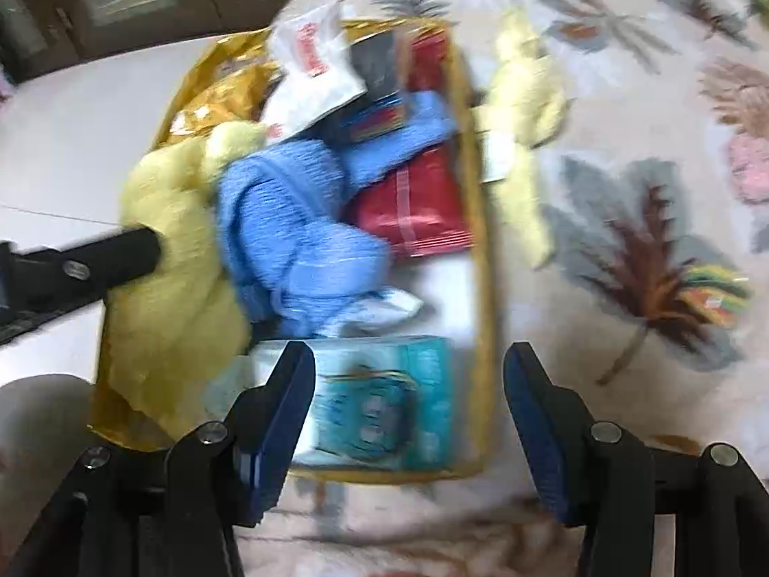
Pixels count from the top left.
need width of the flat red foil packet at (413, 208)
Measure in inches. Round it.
around 2 inches

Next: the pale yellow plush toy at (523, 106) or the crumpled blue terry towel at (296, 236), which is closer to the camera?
the crumpled blue terry towel

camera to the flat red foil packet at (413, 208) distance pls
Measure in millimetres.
around 212 millimetres

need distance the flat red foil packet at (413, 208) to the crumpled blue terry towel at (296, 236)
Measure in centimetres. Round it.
around 6 centimetres

